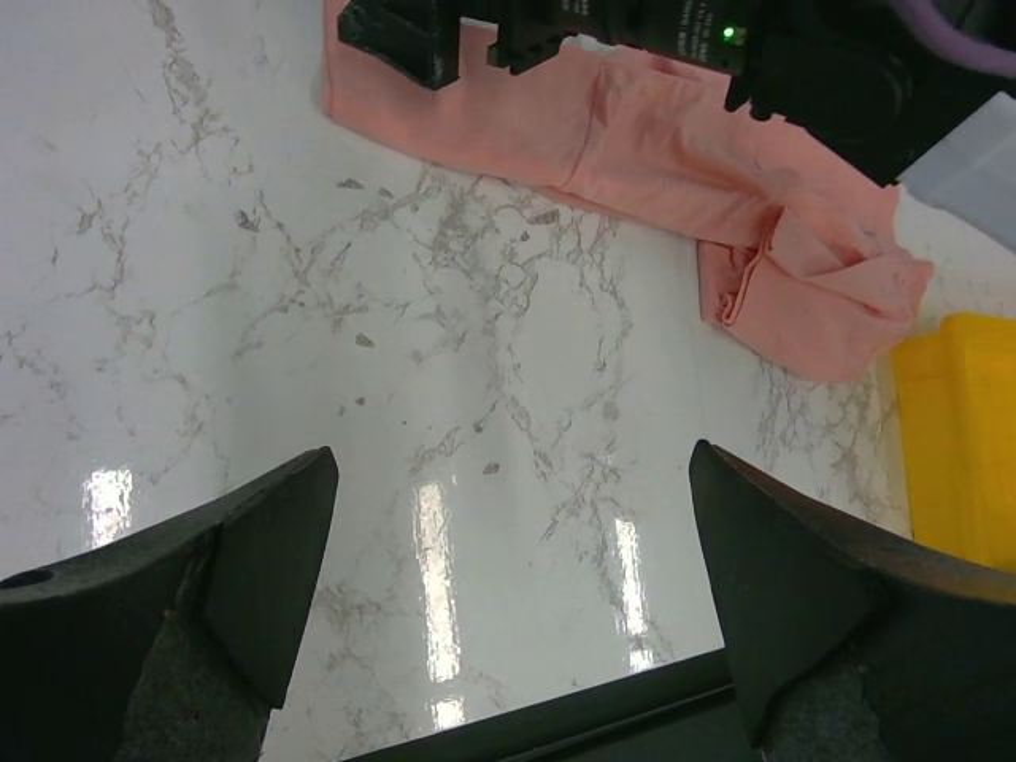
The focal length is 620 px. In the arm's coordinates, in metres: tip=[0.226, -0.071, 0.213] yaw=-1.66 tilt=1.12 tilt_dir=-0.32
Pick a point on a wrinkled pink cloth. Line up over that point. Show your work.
Wrinkled pink cloth: pixel (629, 135)
Going straight down, the gripper lands at: (351, 484)
Offset right in the image ≈ 0.173 m
Offset up in the image ≈ 0.235 m
Image right, in the arm's axes = (cos(yaw), sin(yaw)) = (cos(-1.66), sin(-1.66)) = (-0.089, -0.996)
Image up, in the arm's axes = (-sin(yaw), cos(yaw)) = (0.996, -0.089)
Move = offset right × image right + offset up × image up = 0.173 × (-0.089, -0.996) + 0.235 × (0.996, -0.089) = (0.219, -0.193) m
New position = tip + move = (0.226, -0.071) + (0.219, -0.193) = (0.445, -0.264) m
Length of the move = √(0.219² + (-0.193)²) = 0.292 m
Lined up already (within 0.02 m)? 0.292 ≥ 0.02, so no
